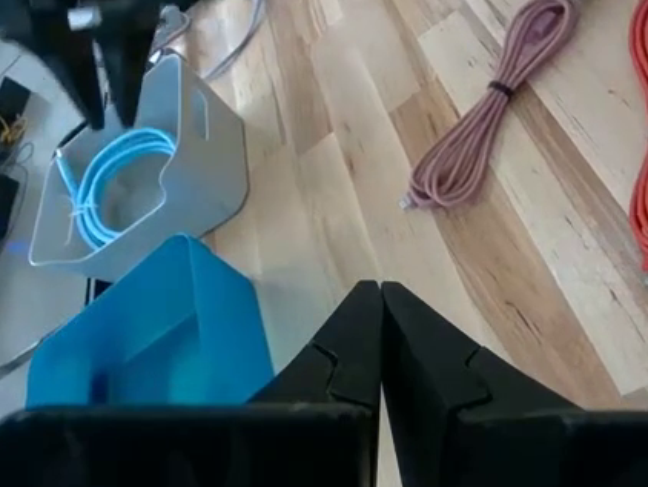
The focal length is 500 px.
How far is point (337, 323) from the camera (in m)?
0.083
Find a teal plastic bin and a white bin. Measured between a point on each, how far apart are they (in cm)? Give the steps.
Teal plastic bin: pixel (162, 344), depth ≈ 40.9 cm
White bin: pixel (175, 195), depth ≈ 38.2 cm
Gap across the image ≈ 12.3 cm
Depth gap = 40.9 - 38.2 = 2.7 cm
Straight-line distance = √(gap across the image² + depth gap²) = √(12.3² + 2.7²) = 12.6 cm
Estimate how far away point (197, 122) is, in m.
0.398
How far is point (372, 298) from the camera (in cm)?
9.5
